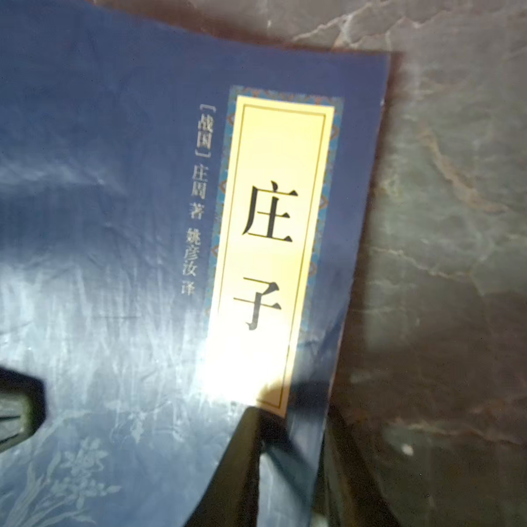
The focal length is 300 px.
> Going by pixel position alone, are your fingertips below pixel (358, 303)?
Yep.
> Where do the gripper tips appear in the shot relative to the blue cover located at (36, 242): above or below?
In the shot, the gripper tips are below the blue cover located at (36, 242).
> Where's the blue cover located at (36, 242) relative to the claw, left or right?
Left, I think.
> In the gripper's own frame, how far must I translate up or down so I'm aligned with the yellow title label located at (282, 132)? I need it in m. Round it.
Move 0.08 m up.
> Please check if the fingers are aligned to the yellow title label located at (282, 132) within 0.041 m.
Nope
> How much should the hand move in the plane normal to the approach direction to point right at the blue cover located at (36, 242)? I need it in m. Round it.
Move 0.08 m left and 0.05 m up.
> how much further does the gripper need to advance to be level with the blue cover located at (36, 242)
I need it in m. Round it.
0.02 m ahead.
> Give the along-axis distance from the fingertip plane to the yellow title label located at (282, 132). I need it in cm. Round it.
Around 3 cm forward.
